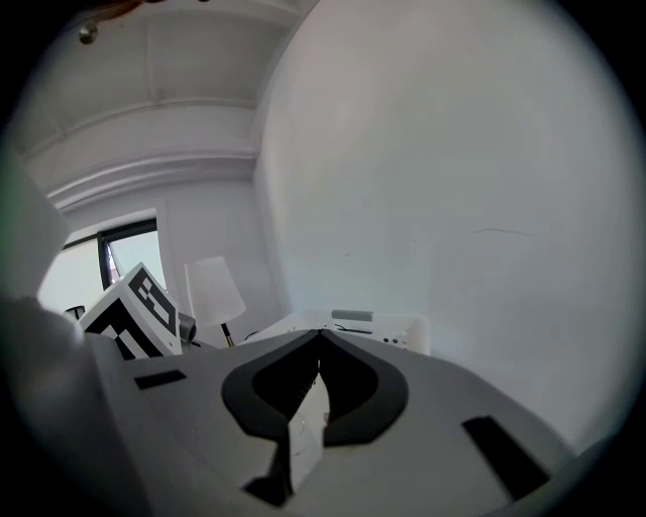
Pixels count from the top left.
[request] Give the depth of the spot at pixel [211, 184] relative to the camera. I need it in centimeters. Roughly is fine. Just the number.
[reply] 131
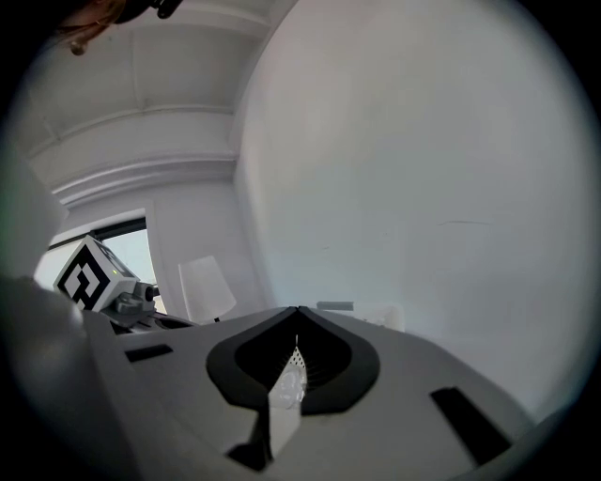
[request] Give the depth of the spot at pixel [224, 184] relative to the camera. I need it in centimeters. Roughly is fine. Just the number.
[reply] 154
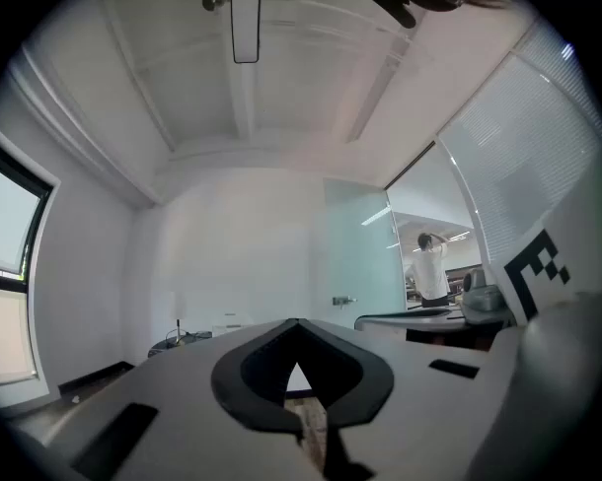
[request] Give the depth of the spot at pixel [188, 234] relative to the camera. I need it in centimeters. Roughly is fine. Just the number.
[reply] 131
